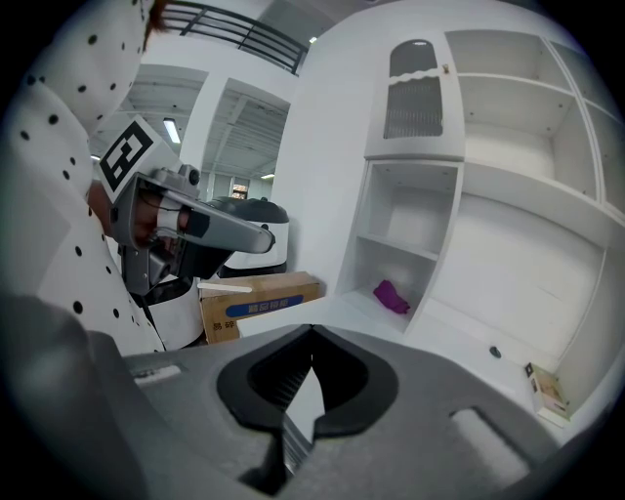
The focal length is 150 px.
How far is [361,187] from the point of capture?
0.458 metres

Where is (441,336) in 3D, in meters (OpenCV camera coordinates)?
(0.421, 0.282, 0.354)

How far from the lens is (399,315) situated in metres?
0.456

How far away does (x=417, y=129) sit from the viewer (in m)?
0.290

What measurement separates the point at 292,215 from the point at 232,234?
1.154 metres

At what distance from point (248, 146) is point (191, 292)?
13.073 feet

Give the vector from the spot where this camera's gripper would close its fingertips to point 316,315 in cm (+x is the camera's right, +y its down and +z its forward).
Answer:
(1.6, 13.9, 30.8)

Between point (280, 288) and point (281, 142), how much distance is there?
63.72 inches

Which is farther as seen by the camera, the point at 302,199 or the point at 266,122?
the point at 266,122

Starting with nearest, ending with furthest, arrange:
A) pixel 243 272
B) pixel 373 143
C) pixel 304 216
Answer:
1. pixel 373 143
2. pixel 243 272
3. pixel 304 216

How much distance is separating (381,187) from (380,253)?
0.298 metres

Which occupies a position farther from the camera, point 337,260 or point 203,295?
point 337,260

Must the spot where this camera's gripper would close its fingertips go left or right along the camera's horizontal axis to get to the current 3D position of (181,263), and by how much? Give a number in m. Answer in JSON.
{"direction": "left", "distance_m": 0.145}

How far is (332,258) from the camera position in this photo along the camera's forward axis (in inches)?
34.64

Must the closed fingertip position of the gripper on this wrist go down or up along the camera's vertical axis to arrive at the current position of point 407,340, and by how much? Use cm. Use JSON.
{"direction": "down", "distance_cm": 20.5}

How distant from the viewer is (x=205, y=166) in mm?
4002

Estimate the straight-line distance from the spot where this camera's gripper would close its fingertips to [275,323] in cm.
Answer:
29.4

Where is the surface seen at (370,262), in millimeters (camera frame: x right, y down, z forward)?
(242, 49, 608)

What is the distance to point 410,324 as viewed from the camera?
0.344 m

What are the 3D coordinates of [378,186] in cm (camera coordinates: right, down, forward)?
(22.9, -23.0, 47.6)

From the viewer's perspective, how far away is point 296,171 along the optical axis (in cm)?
119.1

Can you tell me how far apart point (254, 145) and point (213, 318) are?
398.7cm

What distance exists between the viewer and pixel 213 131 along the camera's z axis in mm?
2144

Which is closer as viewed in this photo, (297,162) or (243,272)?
(243,272)

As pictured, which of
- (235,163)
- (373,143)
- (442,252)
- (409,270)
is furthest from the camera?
(235,163)

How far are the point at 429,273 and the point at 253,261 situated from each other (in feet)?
2.946

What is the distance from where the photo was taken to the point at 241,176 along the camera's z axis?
4713 mm
